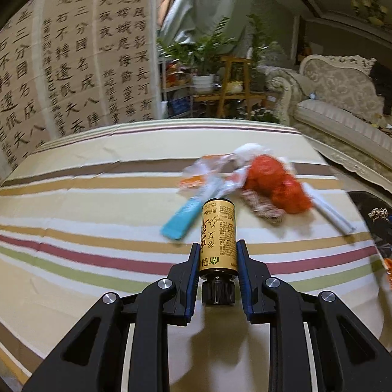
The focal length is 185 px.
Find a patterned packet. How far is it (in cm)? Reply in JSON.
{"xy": [264, 208], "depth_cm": 18.1}
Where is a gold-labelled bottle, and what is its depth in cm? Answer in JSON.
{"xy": [219, 235], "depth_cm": 11.1}
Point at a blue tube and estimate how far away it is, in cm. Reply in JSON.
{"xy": [182, 219], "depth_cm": 17.6}
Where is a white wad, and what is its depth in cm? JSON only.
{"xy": [249, 151], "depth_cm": 22.4}
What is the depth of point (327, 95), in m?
1.495
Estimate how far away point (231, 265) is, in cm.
10.1
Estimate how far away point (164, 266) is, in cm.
14.7
